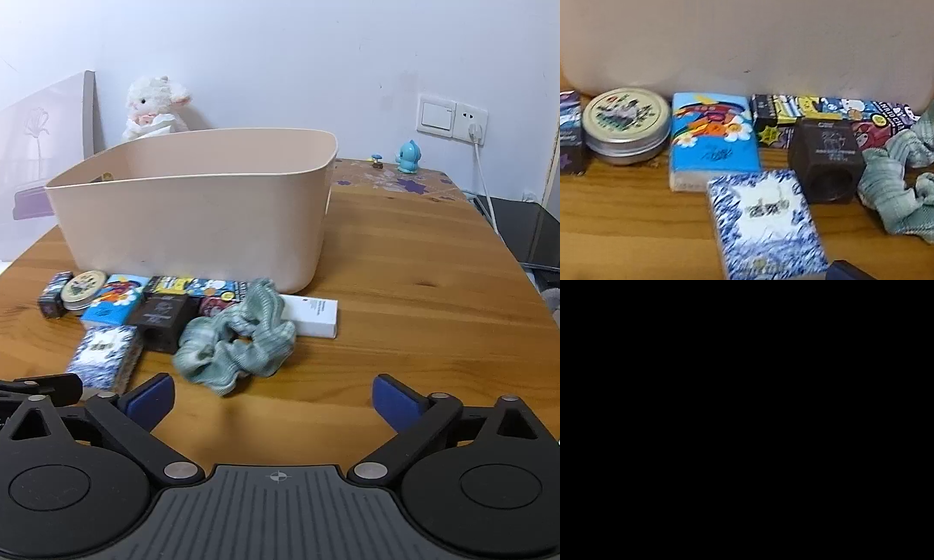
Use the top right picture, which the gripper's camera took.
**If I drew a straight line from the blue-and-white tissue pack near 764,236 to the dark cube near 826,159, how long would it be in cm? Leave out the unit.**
5.5

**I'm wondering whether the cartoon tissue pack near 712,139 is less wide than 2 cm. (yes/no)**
no

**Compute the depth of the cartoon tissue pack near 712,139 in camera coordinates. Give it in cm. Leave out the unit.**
22.8

